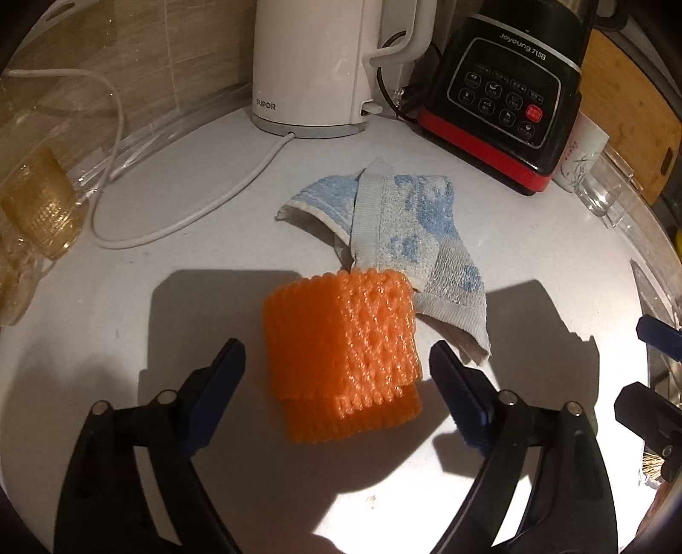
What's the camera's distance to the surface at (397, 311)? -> 108 millimetres
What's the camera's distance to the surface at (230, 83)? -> 274 millimetres
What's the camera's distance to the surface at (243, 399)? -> 115 millimetres
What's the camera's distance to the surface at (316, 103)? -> 219 millimetres
